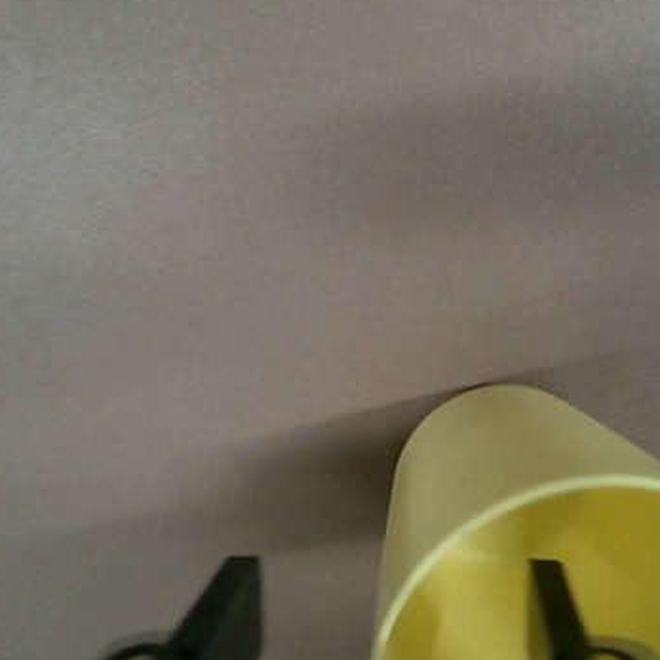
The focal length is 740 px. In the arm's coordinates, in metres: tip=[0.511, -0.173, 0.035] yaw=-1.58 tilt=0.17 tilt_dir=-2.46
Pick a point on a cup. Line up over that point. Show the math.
Cup: pixel (584, 516)
Spot straight below the gripper: (391, 623)
Error right in the picture ≈ 0.055 m
Error up in the picture ≈ 0.005 m
Picture right, in the arm's axes = (cos(yaw), sin(yaw)) = (cos(-1.58), sin(-1.58)) = (-0.009, -1.000)
Picture up, in the arm's axes = (-sin(yaw), cos(yaw)) = (1.000, -0.009)
Move = error right * picture right + error up * picture up = 0.055 * (-0.009, -1.000) + 0.005 * (1.000, -0.009) = (0.005, -0.055) m
Target = tip + move = (0.511, -0.173) + (0.005, -0.055) = (0.516, -0.228) m
Distance to move = sqrt(0.005^2 + (-0.055)^2) = 0.055 m
Lined up before the move (within 0.02 m)? 0.055 >= 0.02, so no
